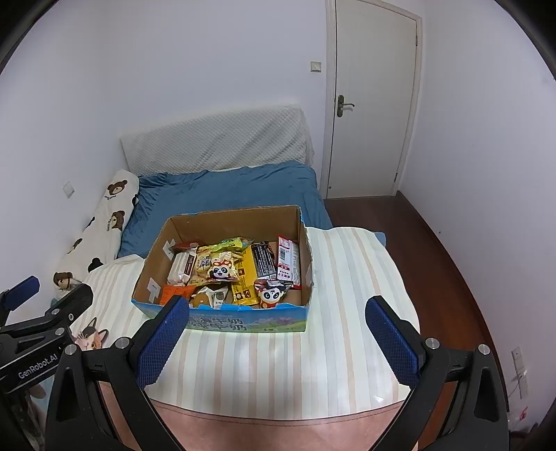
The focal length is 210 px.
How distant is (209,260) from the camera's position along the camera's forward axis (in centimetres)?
45.8

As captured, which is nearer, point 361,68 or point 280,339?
point 280,339

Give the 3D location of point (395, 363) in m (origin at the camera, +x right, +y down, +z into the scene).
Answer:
(0.052, 0.056, 0.071)

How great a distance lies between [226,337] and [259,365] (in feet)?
0.282

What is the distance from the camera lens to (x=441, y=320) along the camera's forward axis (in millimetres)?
1036

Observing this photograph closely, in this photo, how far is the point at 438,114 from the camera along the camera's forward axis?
3.721 ft

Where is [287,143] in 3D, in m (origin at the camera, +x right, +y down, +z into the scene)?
(0.076, -0.691, 1.516)

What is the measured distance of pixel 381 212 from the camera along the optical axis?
1833 millimetres

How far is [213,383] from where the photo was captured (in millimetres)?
305

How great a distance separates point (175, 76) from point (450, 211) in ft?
7.583

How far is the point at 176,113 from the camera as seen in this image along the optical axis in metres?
1.291

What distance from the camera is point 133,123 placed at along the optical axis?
1245mm

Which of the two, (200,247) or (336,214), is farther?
(336,214)

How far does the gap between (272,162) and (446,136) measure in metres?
1.432

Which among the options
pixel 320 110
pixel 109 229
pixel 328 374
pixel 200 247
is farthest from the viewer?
pixel 320 110

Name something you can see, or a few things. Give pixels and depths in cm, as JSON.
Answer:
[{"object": "shut door", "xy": [371, 103], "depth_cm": 137.3}, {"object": "red-and-white bar", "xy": [288, 260], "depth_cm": 46.5}]

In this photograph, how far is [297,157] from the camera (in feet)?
5.250

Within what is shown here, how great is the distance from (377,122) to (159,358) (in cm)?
195.0
